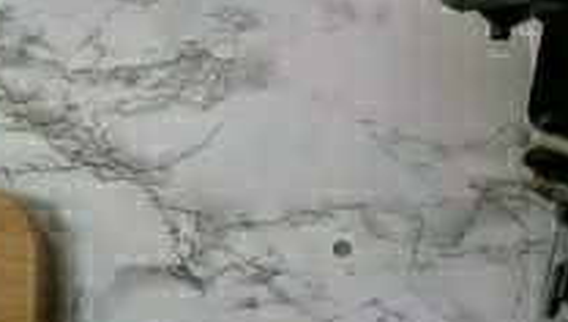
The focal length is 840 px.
depth reading for pixel (391, 34) ... 31.2 centimetres
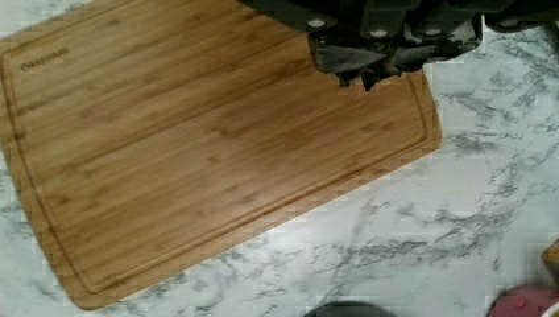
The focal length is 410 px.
depth reading for pixel (25, 291) ... 39.9 centimetres
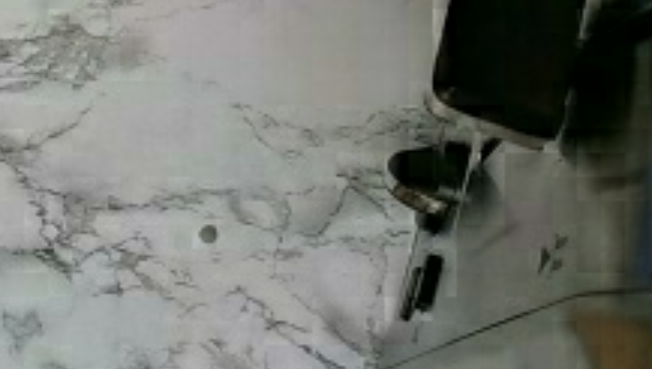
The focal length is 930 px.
depth reading for pixel (283, 247) ... 31.4 centimetres
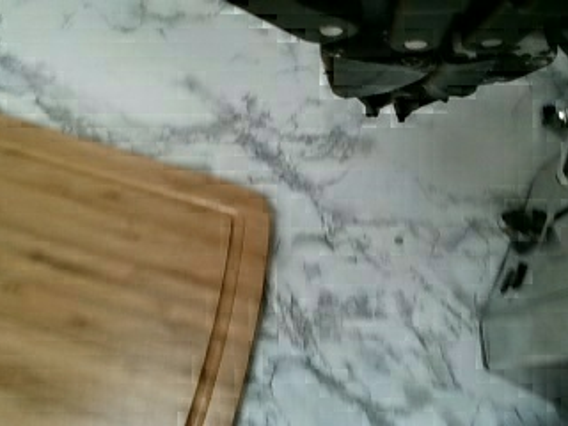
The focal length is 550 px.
depth reading for pixel (27, 382) ... 32.7 centimetres
